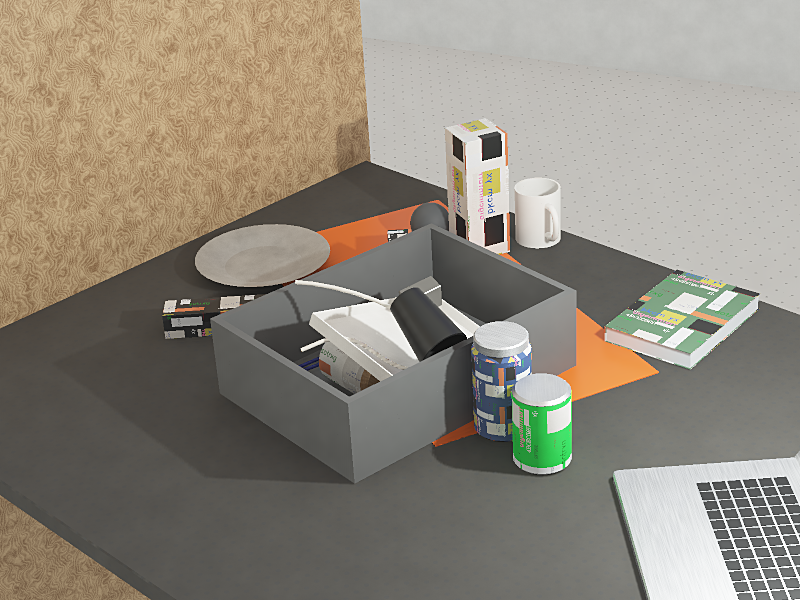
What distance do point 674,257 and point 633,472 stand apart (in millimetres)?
2205

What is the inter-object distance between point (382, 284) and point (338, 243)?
0.283 meters

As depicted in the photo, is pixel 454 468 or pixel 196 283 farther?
pixel 196 283

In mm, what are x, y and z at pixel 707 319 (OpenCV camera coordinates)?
(439, 28, 2227)

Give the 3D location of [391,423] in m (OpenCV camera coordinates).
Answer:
(-0.011, 0.156, 1.976)

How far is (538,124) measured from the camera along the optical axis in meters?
4.903

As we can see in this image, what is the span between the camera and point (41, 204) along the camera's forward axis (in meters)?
2.358

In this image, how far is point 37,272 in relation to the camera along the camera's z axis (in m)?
2.391

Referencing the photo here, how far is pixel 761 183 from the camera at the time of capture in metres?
4.440

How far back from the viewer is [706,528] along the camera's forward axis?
183.4 cm

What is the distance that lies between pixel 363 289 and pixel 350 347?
229 mm

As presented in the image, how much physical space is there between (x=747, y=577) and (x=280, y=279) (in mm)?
965

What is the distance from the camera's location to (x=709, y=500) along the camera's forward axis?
1.881 m

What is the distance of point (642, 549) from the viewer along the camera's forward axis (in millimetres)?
1806

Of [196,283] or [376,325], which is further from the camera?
[196,283]

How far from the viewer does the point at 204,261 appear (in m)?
2.493
